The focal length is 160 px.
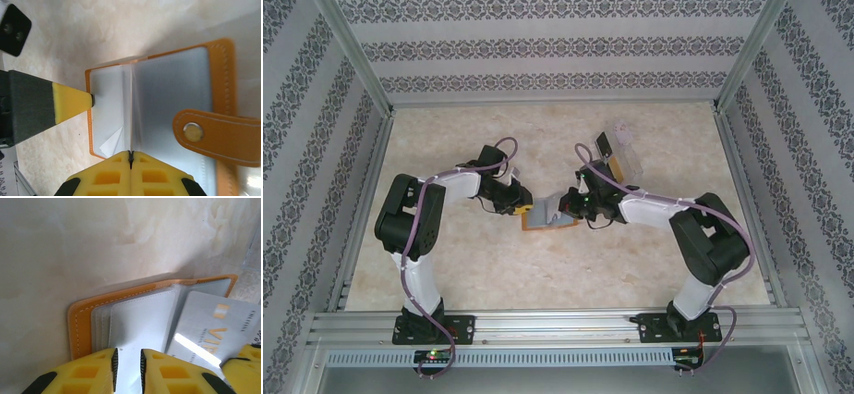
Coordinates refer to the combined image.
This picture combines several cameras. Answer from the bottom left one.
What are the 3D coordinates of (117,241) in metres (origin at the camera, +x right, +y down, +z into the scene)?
(-0.005, -0.027, 0.076)

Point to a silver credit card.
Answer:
(208, 328)

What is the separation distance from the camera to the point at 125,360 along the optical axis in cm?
10.4

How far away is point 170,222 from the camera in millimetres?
95

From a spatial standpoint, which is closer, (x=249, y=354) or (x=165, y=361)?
(x=165, y=361)

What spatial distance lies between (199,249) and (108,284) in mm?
90

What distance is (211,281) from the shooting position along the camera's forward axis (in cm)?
13.6

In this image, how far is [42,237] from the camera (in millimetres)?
56

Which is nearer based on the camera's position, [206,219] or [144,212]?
[144,212]

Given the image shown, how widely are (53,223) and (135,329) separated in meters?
0.07

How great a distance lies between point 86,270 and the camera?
7.2cm

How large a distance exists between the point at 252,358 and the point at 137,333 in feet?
0.35

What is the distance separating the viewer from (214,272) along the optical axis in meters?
0.17

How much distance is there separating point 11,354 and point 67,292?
3.3 cm

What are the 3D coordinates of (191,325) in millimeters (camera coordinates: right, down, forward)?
(48, 21, 120)

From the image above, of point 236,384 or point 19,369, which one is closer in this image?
point 19,369

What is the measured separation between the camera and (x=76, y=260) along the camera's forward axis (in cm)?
6.7

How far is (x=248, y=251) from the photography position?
0.716 feet
